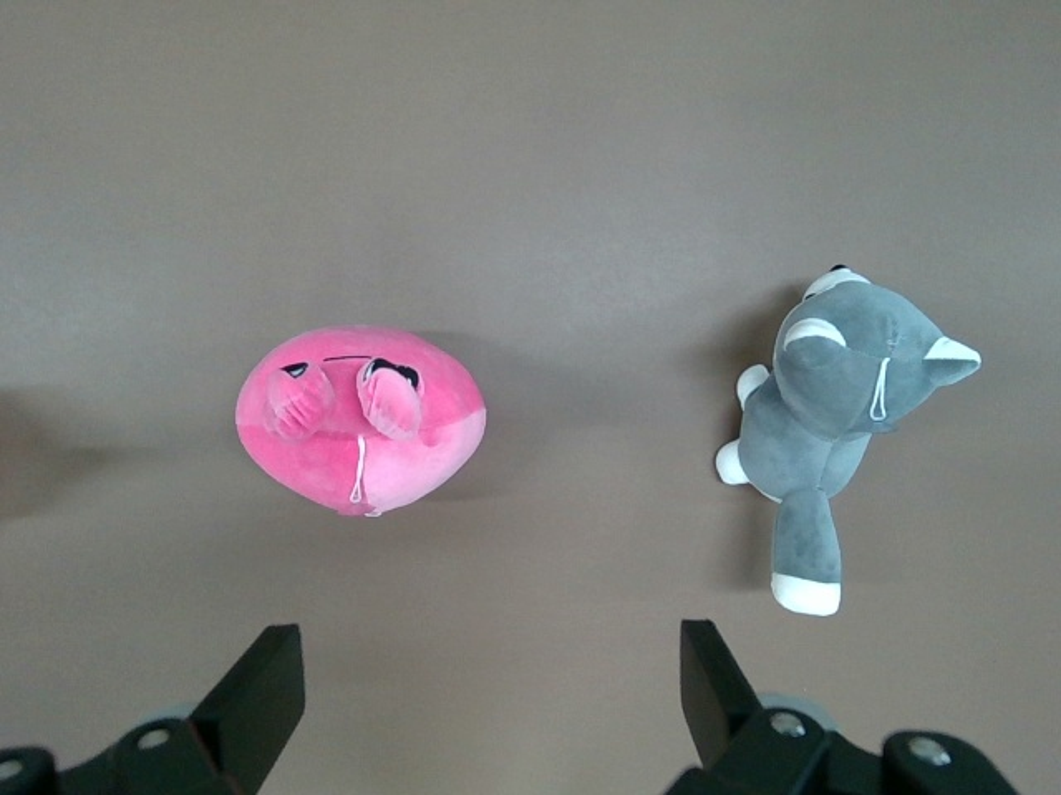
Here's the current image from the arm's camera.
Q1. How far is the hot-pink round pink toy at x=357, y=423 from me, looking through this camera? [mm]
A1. 434 mm

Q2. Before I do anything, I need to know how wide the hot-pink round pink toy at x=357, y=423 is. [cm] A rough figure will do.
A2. 17 cm

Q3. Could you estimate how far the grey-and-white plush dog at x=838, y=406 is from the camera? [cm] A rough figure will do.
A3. 46 cm

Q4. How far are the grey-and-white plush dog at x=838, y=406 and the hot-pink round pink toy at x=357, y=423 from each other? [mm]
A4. 342 mm

